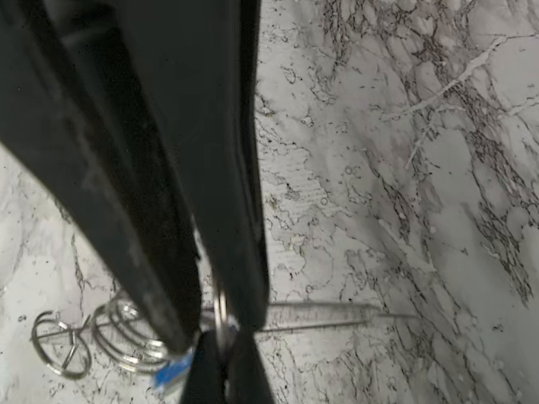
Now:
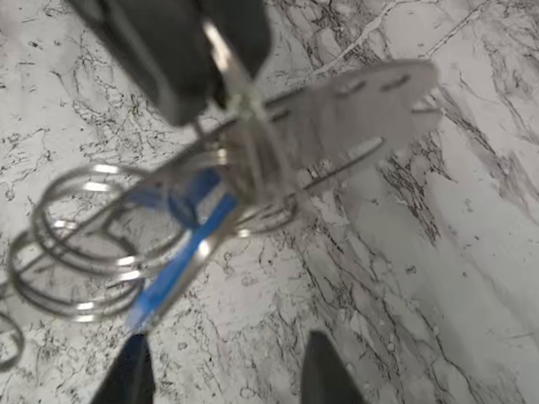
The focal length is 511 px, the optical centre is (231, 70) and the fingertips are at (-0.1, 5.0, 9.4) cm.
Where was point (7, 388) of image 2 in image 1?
[105, 382]
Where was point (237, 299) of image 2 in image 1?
[314, 332]
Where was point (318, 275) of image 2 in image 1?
[398, 319]
